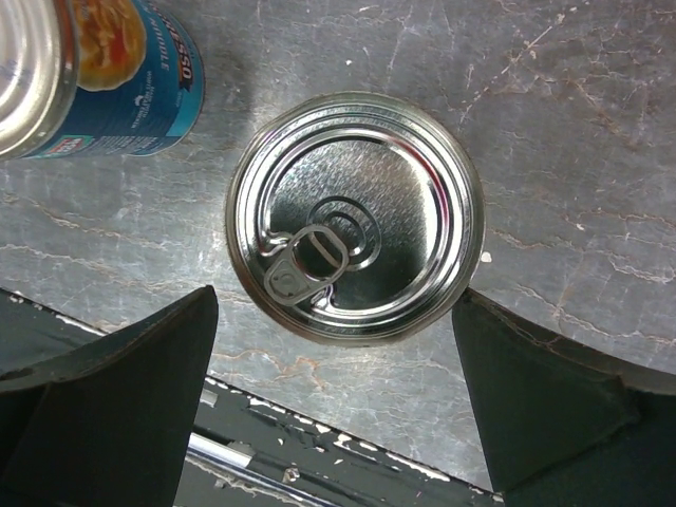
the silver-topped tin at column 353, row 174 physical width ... 3.3 inches
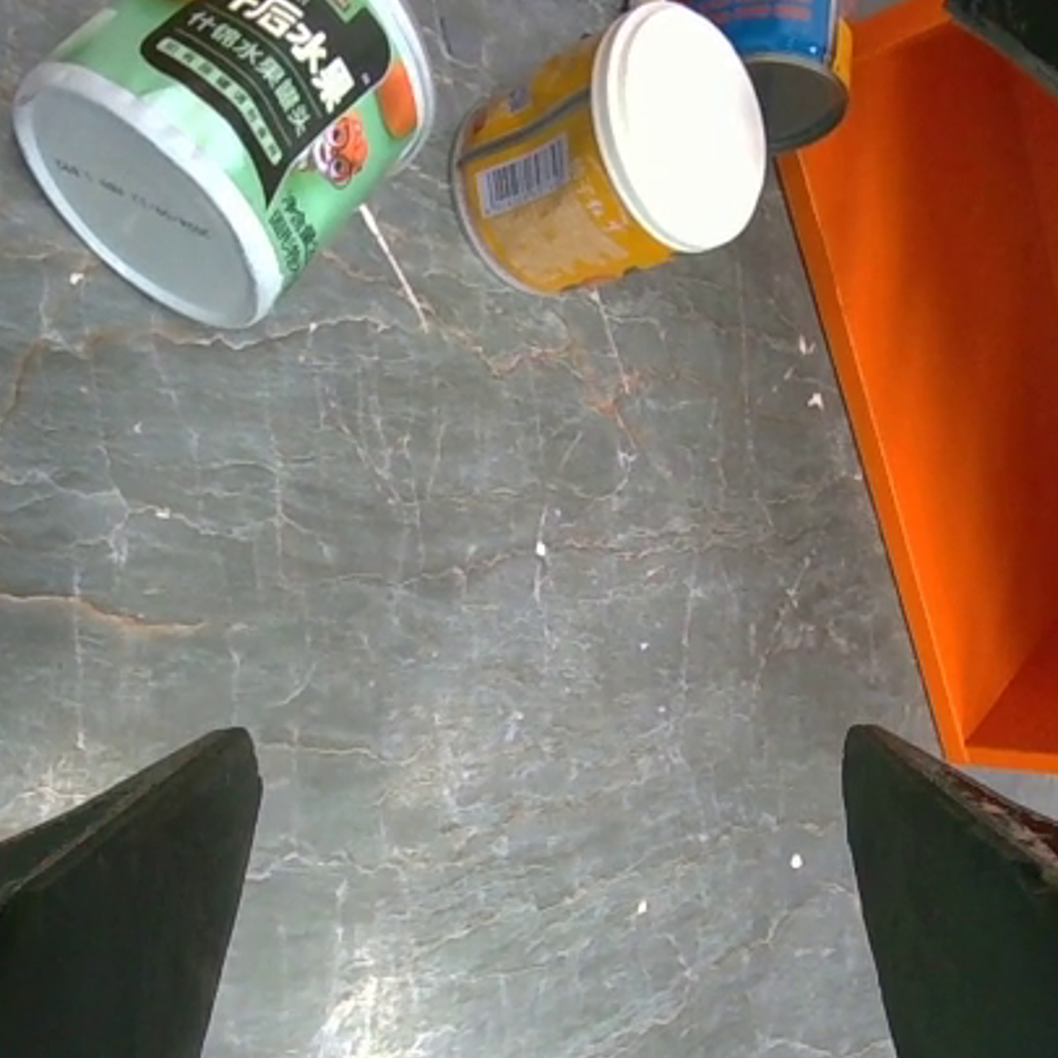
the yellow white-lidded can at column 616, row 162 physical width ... 2.5 inches
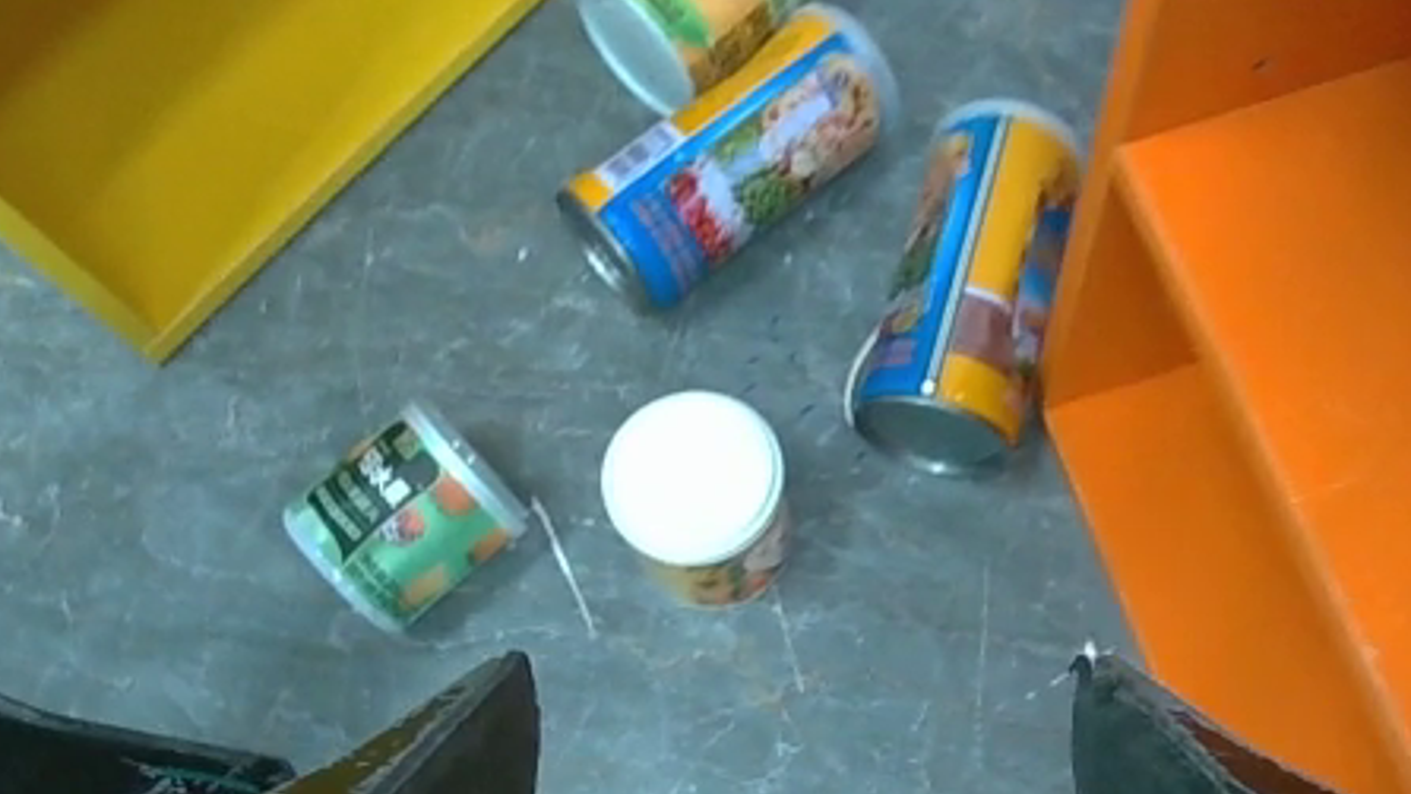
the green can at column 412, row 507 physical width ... 2.8 inches
